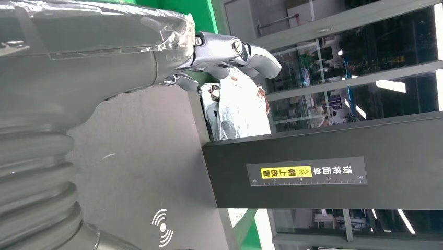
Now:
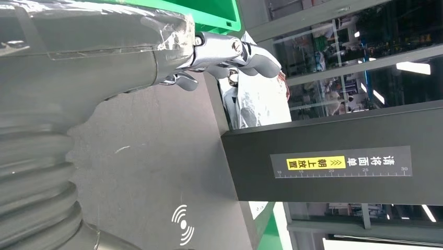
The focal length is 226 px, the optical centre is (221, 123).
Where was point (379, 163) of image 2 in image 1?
[339, 172]
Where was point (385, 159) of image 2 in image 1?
[344, 168]
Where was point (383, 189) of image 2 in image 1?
[344, 195]
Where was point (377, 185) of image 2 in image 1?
[339, 192]
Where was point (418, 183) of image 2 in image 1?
[372, 189]
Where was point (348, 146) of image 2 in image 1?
[314, 156]
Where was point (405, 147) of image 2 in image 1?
[360, 158]
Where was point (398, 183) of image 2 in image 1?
[356, 190]
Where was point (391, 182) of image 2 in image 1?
[350, 189]
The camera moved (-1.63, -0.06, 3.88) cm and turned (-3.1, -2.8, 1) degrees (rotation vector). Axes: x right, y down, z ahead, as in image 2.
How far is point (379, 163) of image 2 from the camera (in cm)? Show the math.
Same point in image 1: (339, 172)
Lens distortion: small
Corrected for the turn = (339, 172) rotated by (3.1, 2.8, -1) degrees = (353, 158)
Parallax in x = 353 - 379 = -26 px
Pixels from centre = 353 - 221 = 132 px
Depth = (focal length × move right - pixels from centre × move ahead) / parallax = (226 × (-1.63) - 132 × 3.88) / (-26) = (-368.38 - 512.16) / (-26) = -880.54 / (-26) = 33.9 cm
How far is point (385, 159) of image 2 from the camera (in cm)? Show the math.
Same point in image 1: (344, 168)
Lens distortion: small
Corrected for the turn = (344, 168) rotated by (3.1, 2.8, -1) degrees = (358, 154)
Parallax in x = 358 - 385 = -27 px
Pixels from centre = 358 - 221 = 137 px
Depth = (focal length × move right - pixels from centre × move ahead) / parallax = (226 × (-1.63) - 137 × 3.88) / (-27) = (-368.38 - 531.56) / (-27) = -899.94 / (-27) = 33.3 cm
